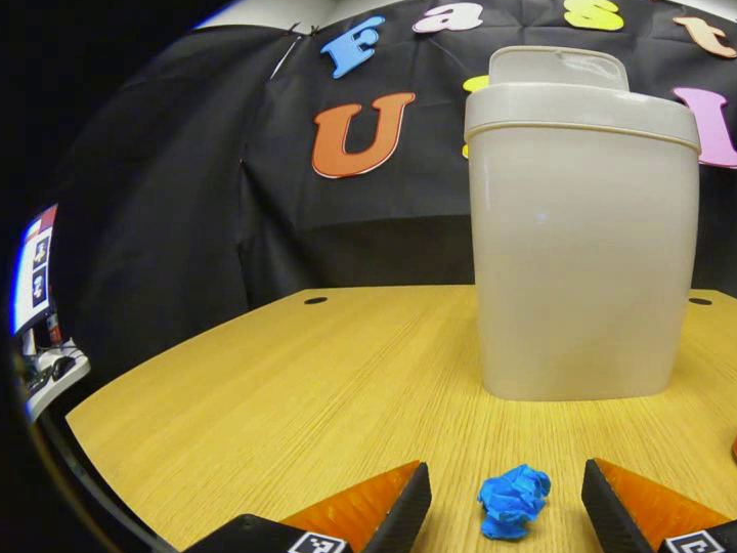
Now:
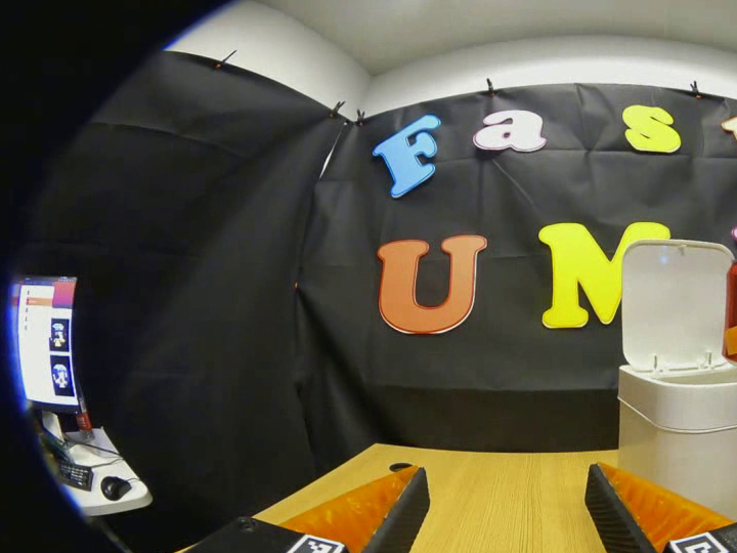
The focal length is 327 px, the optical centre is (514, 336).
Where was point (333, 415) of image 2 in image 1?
[268, 265]
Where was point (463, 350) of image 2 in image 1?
[385, 185]
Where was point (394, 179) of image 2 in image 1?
[336, 65]
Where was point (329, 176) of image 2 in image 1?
[279, 75]
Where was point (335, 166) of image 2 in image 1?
[285, 67]
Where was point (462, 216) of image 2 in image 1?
[394, 81]
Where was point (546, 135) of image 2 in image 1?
[483, 18]
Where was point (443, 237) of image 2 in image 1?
[375, 98]
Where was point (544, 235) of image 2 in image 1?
[468, 84]
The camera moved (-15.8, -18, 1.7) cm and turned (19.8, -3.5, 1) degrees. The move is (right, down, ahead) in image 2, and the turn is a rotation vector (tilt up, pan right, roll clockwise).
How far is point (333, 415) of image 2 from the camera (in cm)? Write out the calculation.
Same point in image 1: (268, 265)
Lens distortion: too large to triangulate
Estimated depth ~ 77.7 cm
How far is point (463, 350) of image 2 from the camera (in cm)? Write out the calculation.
Same point in image 1: (385, 185)
Lens distortion: too large to triangulate
Estimated depth ~ 77.7 cm
